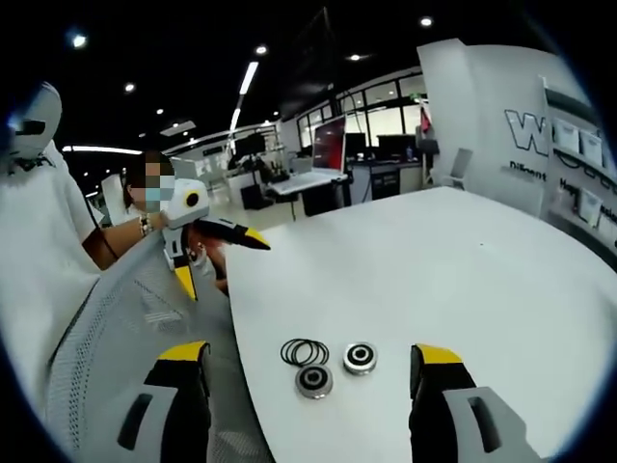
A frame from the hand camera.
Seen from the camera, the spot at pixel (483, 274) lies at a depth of 0.3 m.
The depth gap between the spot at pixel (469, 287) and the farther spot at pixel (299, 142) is 4.7 m.
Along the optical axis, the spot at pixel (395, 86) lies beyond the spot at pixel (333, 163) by 1.7 m.
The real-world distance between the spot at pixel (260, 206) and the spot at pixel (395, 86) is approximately 3.4 m.
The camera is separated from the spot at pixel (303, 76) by 2.8 m.
